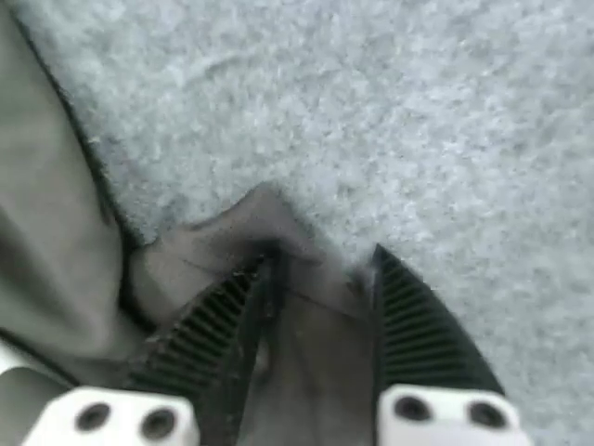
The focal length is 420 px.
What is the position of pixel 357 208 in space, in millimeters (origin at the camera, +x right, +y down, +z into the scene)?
(19, -3, 122)

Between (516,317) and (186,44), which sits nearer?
(186,44)

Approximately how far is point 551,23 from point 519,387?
0.12m

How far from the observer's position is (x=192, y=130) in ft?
0.39

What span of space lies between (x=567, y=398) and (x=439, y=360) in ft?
0.33

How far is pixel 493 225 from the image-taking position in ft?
0.39

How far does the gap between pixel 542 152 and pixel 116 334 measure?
13.8 centimetres

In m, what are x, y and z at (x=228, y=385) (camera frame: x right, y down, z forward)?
(-0.014, 0.038, 0.095)

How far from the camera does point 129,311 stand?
14.6 cm

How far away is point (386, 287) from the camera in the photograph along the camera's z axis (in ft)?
0.36

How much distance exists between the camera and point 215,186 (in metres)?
0.12

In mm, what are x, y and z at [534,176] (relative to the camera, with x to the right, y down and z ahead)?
(64, -11, 112)

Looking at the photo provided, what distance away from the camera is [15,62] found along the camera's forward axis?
107mm

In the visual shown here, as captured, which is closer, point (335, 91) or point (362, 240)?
point (335, 91)

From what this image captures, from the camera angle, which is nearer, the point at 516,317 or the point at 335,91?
the point at 335,91

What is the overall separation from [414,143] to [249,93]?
0.04 m

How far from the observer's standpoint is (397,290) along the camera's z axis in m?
0.11

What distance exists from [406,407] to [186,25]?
0.10 m

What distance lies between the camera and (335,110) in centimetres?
10.9

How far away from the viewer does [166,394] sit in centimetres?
8.2

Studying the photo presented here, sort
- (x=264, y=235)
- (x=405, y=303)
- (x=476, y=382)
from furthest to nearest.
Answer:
(x=264, y=235) > (x=405, y=303) > (x=476, y=382)

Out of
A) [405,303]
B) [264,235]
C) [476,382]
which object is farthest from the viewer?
[264,235]

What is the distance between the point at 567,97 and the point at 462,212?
0.122 feet
